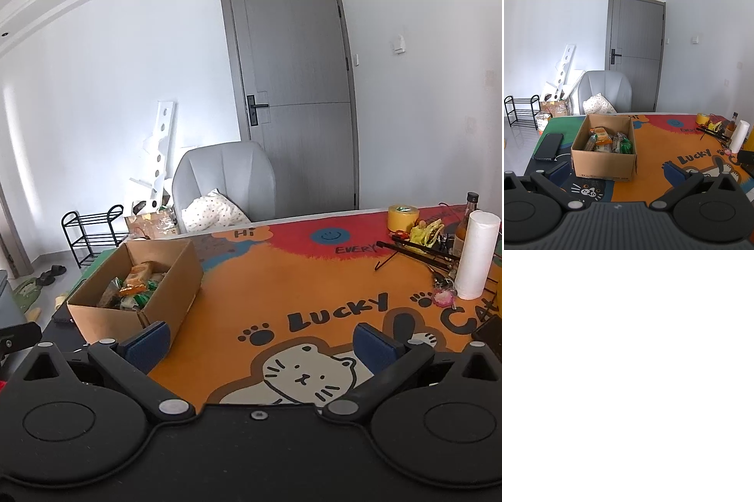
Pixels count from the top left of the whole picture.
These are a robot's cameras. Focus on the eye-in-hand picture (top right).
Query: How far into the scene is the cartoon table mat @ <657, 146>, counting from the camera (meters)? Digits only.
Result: 0.53
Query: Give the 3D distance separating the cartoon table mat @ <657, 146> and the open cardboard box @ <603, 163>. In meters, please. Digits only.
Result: 0.26
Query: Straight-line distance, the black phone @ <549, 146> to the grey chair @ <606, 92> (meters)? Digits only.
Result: 0.91
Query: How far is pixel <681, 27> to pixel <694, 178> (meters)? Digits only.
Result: 1.96
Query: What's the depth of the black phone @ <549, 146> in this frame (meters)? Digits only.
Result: 0.44
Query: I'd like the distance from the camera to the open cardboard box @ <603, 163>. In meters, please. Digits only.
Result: 0.33
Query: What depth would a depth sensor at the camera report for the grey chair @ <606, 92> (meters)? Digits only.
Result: 1.27
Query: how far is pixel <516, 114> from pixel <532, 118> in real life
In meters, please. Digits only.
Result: 0.37
